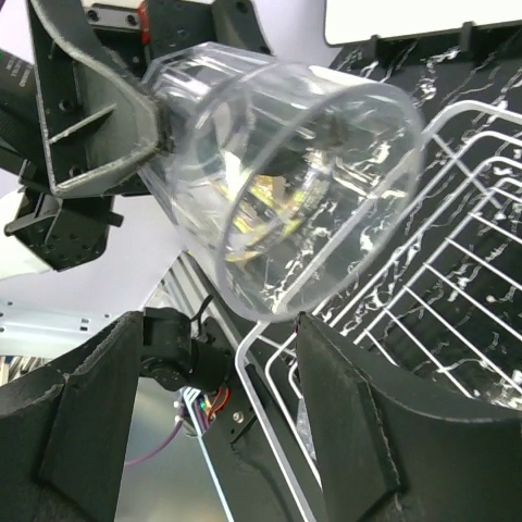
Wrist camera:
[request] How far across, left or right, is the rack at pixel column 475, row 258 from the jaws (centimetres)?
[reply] 23.9cm to the right.
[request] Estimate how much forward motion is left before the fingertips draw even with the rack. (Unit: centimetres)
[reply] 17.5cm.
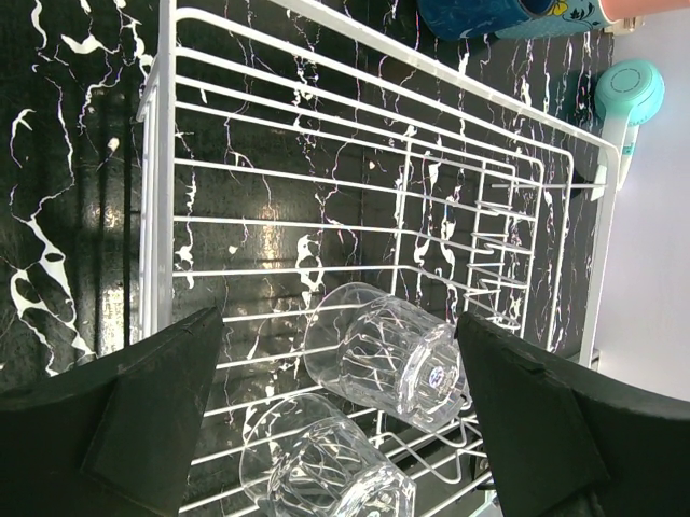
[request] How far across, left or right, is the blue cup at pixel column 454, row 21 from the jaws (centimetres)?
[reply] 8.8cm to the right.
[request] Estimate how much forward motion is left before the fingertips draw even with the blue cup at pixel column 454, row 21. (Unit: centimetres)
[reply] 28.9cm.
